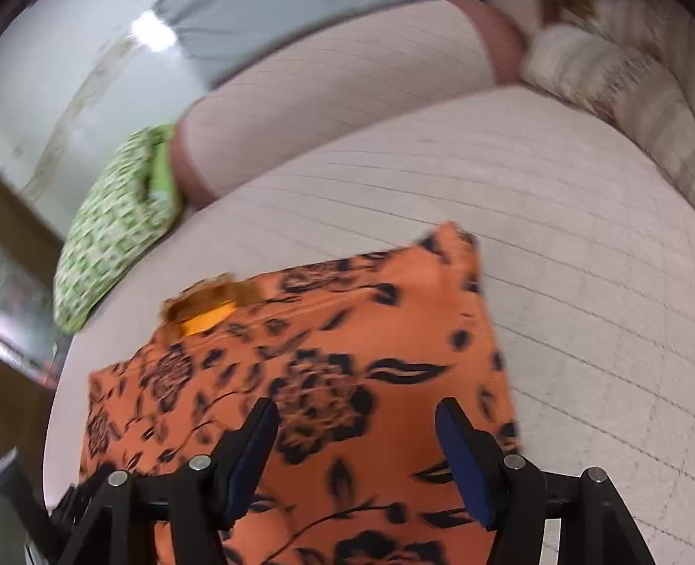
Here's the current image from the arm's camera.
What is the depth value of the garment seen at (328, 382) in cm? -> 17.3
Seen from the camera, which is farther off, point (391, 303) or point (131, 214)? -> point (131, 214)
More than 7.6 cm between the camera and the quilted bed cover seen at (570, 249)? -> yes
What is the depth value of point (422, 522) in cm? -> 10.4
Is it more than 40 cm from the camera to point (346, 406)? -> no
